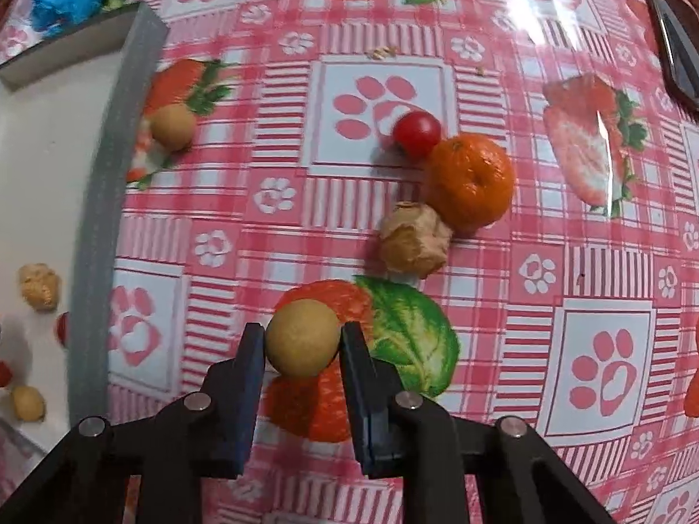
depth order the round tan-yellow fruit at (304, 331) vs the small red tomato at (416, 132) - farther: the small red tomato
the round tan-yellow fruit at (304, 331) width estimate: 0.023 meters
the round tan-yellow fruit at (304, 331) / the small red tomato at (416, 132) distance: 0.110 meters
